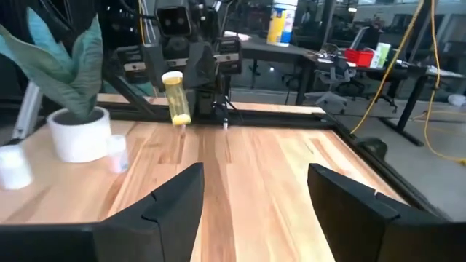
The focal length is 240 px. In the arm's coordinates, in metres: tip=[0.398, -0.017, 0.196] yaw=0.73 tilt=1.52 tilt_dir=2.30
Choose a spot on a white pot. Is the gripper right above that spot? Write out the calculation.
White pot: at (79, 135)
Where the gripper would land: below the picture
Gap right in the picture ≈ -0.273 m
Gap up in the picture ≈ 0.270 m
Picture right, in the arm's axes = (cos(yaw), sin(yaw)) = (cos(0.73), sin(0.73)) = (0.745, 0.667)
Picture up, in the arm's axes = (-sin(yaw), cos(yaw)) = (-0.667, 0.745)
Move = gap right * picture right + gap up * picture up = -0.273 * (0.745, 0.667) + 0.270 * (-0.667, 0.745) = (-0.383, 0.019) m
Goal = tip + move = (0.398, -0.017) + (-0.383, 0.019) = (0.015, 0.002) m
Length of the move = sqrt((-0.383)^2 + 0.019^2) = 0.383 m
Lined up (within 0.02 m)? 0.383 >= 0.02, so no
